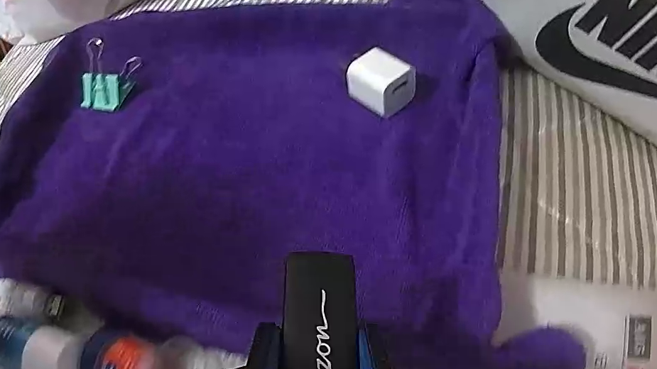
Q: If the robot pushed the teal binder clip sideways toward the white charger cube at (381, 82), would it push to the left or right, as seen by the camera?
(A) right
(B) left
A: (A)
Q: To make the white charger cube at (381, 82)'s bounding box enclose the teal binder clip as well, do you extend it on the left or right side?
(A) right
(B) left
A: (B)
